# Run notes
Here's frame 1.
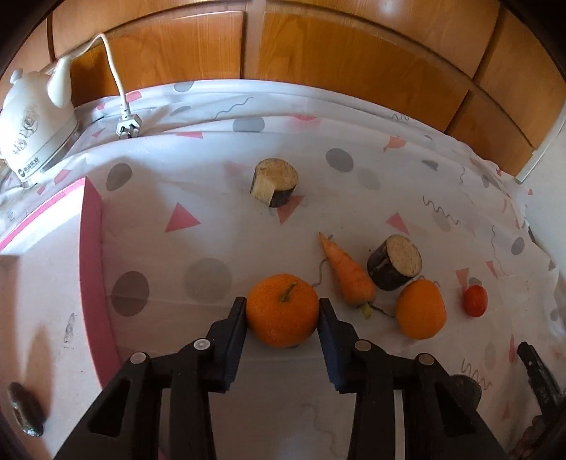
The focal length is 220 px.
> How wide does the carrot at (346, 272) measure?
around 1.9 cm
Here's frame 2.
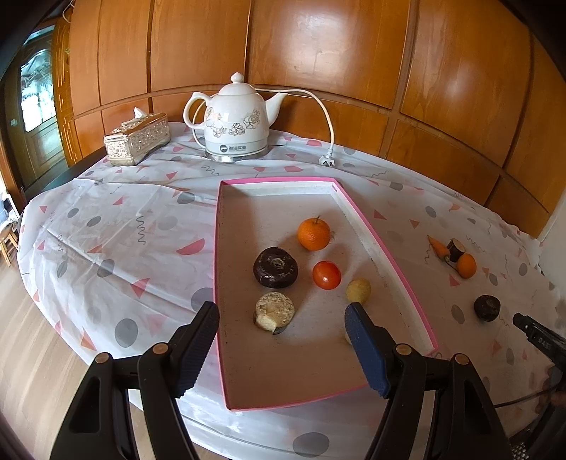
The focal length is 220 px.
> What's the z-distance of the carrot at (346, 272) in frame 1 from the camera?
around 13.5 cm
